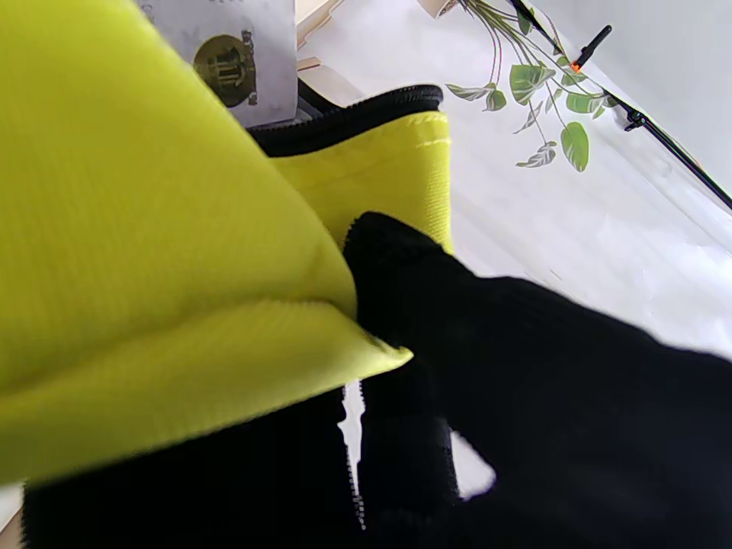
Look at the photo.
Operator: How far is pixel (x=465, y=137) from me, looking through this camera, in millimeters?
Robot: About 764 mm.
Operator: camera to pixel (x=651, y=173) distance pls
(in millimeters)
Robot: Close to 891 mm.
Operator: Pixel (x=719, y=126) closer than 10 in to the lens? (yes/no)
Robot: no
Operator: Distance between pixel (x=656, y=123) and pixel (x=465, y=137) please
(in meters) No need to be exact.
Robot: Roughly 0.46 m.
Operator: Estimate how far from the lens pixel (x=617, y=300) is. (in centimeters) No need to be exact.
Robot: Roughly 73 cm.
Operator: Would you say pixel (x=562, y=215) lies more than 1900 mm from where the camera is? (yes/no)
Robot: no
